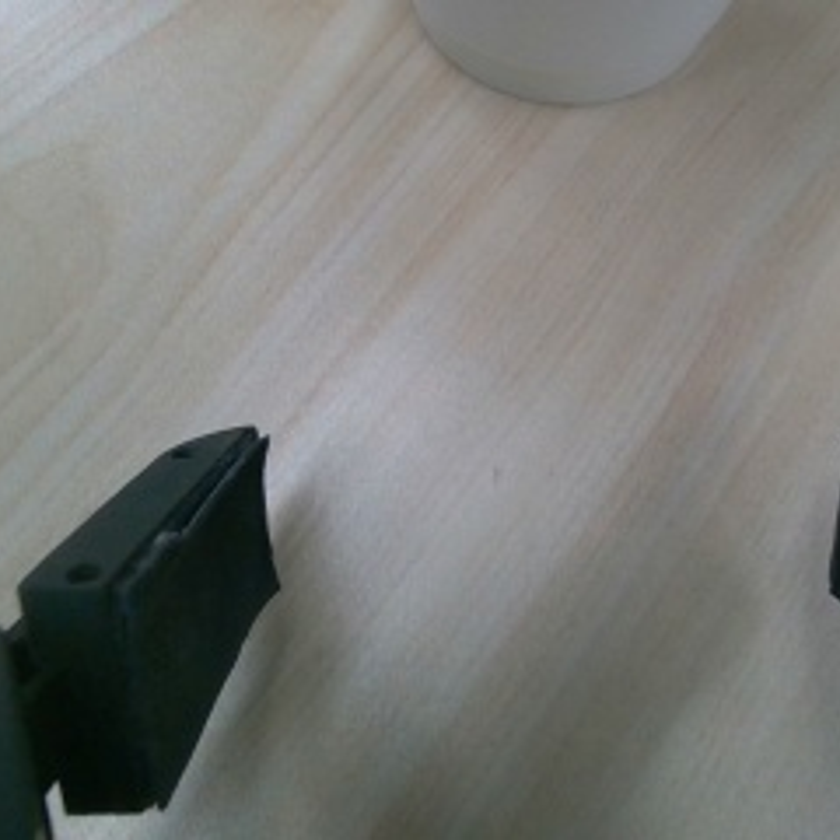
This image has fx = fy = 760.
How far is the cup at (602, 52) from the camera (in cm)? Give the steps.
Physical span ≈ 4.8 cm
Opposite edges: (439, 52), (694, 52)
Apparent span = 694 − 439 = 255 px
Depth = focal length × physical span / apparent span = 760 × 4.8 / 255 = 14.3 cm
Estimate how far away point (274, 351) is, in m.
0.126
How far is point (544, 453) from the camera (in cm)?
12.3
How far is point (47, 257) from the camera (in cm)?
12.9
